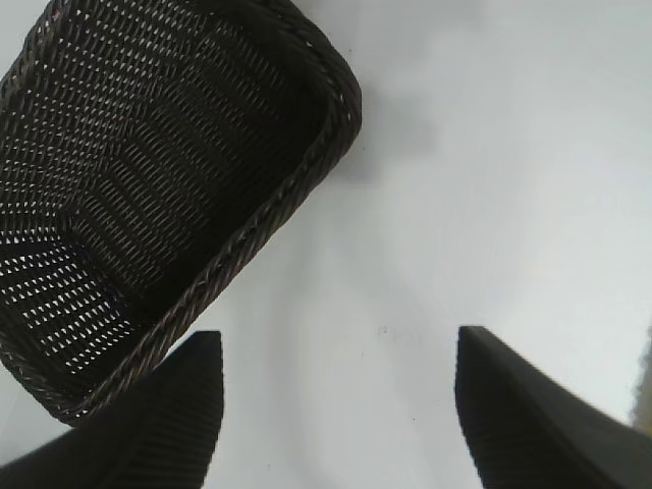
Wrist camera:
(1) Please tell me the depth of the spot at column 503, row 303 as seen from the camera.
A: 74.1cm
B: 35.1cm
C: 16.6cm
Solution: B
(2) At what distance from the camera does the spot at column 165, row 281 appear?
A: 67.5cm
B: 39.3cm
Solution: B
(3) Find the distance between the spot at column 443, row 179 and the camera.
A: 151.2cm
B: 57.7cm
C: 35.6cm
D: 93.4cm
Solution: C
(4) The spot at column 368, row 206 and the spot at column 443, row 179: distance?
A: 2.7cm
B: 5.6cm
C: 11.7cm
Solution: B
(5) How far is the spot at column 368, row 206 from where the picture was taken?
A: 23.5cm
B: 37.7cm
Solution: B
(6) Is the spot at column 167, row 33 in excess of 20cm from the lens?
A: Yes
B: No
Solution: A
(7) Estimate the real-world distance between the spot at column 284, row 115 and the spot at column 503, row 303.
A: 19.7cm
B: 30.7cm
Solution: A
